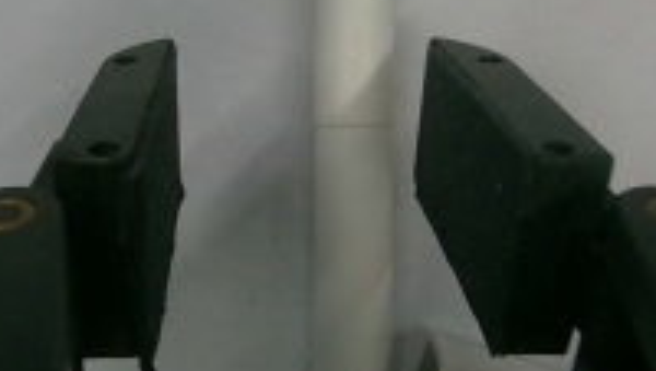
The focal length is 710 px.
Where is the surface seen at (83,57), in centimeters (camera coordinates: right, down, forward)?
(-4.3, -2.3, 12.1)

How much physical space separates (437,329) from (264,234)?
3.3cm

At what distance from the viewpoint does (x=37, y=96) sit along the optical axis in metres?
0.12

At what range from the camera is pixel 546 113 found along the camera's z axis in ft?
0.27

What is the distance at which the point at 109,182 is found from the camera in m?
0.07

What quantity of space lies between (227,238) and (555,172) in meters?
0.07

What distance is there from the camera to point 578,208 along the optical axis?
7.5 centimetres

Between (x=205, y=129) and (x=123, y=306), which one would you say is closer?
(x=123, y=306)

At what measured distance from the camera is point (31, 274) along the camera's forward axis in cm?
6.4

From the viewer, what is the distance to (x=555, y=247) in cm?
7.6

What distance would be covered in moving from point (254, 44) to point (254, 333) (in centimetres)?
5.0

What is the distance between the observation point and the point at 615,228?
0.07 m

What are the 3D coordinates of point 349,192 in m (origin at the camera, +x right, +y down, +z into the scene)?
(0.003, 0.001, 0.113)

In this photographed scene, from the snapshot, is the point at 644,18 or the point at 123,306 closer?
the point at 123,306

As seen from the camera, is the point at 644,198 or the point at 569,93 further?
the point at 569,93

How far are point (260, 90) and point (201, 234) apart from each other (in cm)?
2.7

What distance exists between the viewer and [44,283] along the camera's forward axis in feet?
0.21

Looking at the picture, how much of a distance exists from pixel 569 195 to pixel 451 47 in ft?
0.10

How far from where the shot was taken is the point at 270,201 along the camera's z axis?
4.84 inches

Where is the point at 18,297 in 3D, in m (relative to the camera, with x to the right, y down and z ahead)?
(-0.027, 0.010, 0.061)

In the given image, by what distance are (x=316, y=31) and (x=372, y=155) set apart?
22 mm
